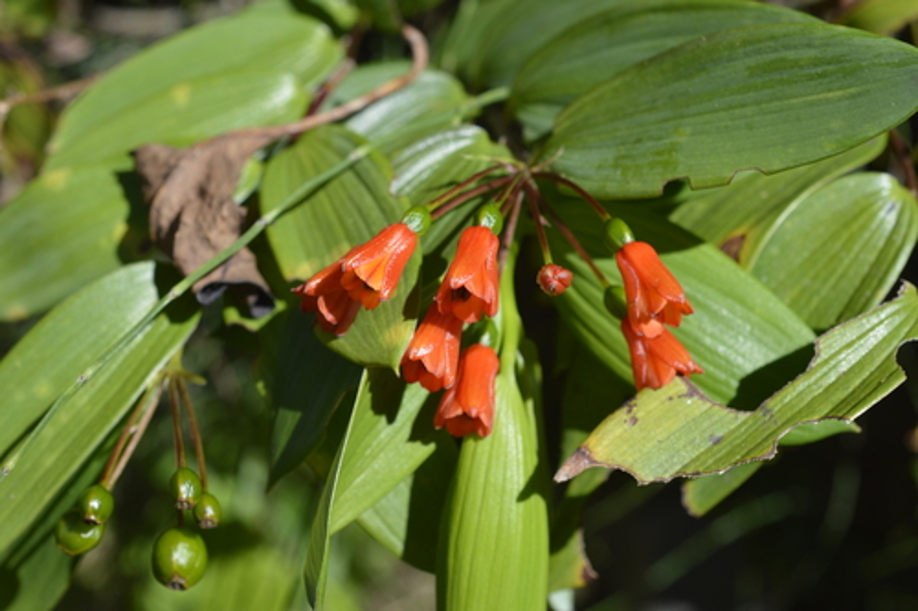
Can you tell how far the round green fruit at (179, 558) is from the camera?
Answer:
0.218 meters
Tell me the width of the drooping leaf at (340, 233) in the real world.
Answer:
0.034 meters
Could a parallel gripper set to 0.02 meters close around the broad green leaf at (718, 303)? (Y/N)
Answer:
N
